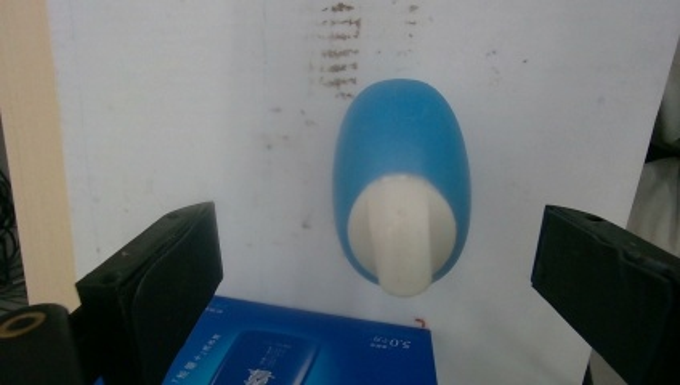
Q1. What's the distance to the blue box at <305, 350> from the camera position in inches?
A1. 10.8 inches.

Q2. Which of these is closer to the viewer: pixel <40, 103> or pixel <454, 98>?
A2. Pixel <454, 98>.

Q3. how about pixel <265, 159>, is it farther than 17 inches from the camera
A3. No.

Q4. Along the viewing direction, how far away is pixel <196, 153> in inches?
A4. 12.4 inches.

